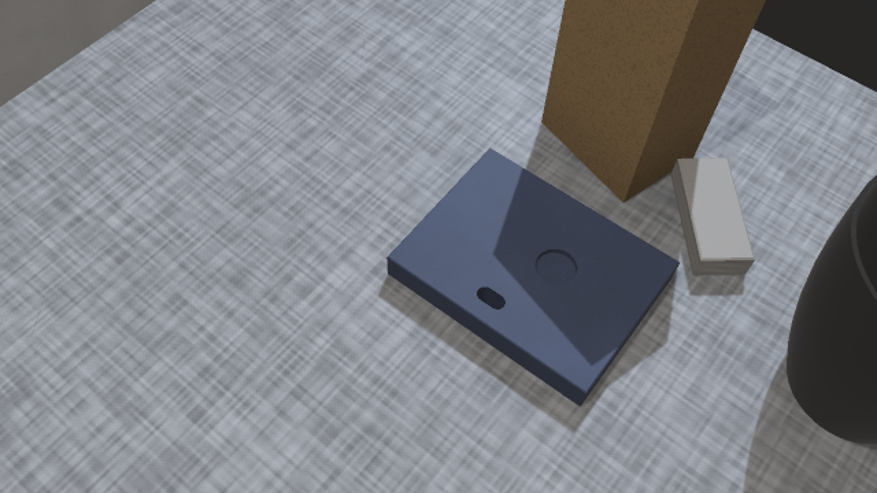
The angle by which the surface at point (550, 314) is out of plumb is 90°.
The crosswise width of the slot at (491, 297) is 0.7 centimetres.
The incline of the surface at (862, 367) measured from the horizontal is 86°.
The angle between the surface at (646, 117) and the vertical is 1°.
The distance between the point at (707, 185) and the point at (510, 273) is 9.9 centimetres.
